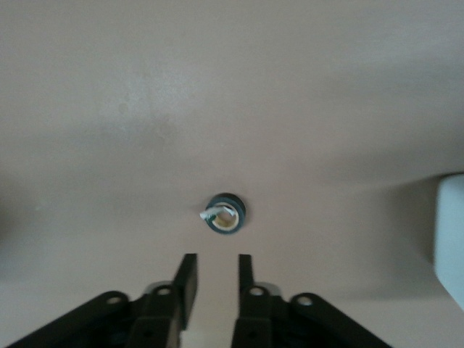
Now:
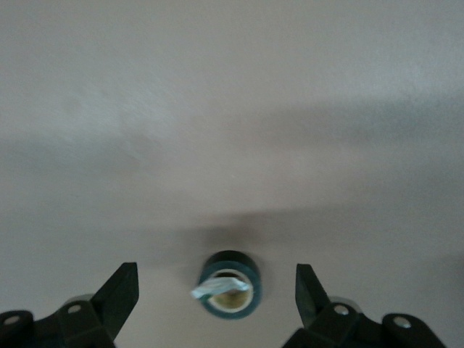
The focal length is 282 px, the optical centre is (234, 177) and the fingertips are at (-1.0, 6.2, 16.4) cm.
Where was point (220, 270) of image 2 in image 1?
[218, 203]
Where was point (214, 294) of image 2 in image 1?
[215, 218]
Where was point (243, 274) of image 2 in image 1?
[232, 206]
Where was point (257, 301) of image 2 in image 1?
[241, 223]
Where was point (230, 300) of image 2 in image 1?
[225, 221]
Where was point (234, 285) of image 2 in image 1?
[227, 212]
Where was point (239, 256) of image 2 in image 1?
[230, 195]
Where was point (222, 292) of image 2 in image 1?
[219, 216]
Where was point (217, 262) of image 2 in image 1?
[217, 198]
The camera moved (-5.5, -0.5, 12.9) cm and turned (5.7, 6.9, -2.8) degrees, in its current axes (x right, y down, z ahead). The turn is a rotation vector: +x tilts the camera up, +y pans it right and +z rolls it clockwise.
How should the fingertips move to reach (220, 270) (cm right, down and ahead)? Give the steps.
Same point in image 1: (218, 203)
Lens distortion: small
Corrected for the turn = (218, 203) rotated by (-5.7, -6.9, 2.8) degrees = (181, 231)
Parallax in x = 181 - 220 = -39 px
Pixels from centre = 181 - 234 = -53 px
Depth = (focal length × move right - pixels from centre × move ahead) / parallax = (282 × (-5.5) - (-53) × 12.9) / (-39) = (-1551 - (-683.7)) / (-39) = -867.3 / (-39) = 22.2 cm
Right of the camera = (x - centre x) × depth / focal length = (220 - 234) × 22.2 / 282 = -1.1 cm
Down from the camera = (y - centre y) × depth / focal length = (270 - 177) × 22.2 / 282 = 7.3 cm
From the fingertips = (right, down, depth) - fingertips = (-1.1, 7.3, 22.2) - (-1.0, 6.2, 16.4) = (-0.1, 1.1, 5.8) cm
If I closed now, would that point be between the fingertips? no
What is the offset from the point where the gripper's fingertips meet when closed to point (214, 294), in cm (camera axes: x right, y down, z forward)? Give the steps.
Same point in image 1: (215, 218)
Lens distortion: small
Corrected for the turn = (215, 218) rotated by (-5.7, -6.9, 2.8) degrees = (177, 246)
Parallax in y = 246 - 294 = -48 px
Pixels from centre = 246 - 177 = 69 px
Depth = (focal length × move down - pixels from centre × move ahead) / parallax = (282 × (-0.5) - 69 × 12.9) / (-48) = (-141 - 890.1) / (-48) = -1031.1 / (-48) = 21.5 cm
Right of the camera = (x - centre x) × depth / focal length = (214 - 234) × 21.5 / 282 = -1.5 cm
Down from the camera = (y - centre y) × depth / focal length = (294 - 177) × 21.5 / 282 = 8.9 cm
From the fingertips = (right, down, depth) - fingertips = (-1.5, 8.9, 21.5) - (-1.0, 6.2, 16.4) = (-0.5, 2.7, 5.1) cm
If I closed now, would that point be between the fingertips? no
